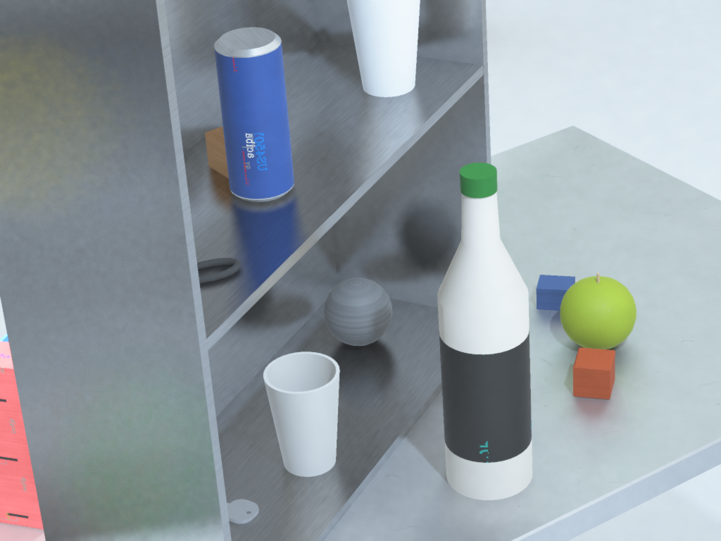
depth check: the key located at column 241, row 511 beyond the block located at column 552, row 291? Reply YES or NO.
NO
For point column 544, row 48 and the cup located at column 305, row 410, whose distance to the camera is larger?
point column 544, row 48
How much more distant from the viewpoint is point column 365, row 42 than point column 155, row 191 (centimetres)?
37
how far away is the block located at column 552, row 291 from the cup located at column 305, row 410
Answer in centimetres.
37
What's the 3D distance the key located at column 241, row 511 to point column 155, row 191 (centimetres)?
42
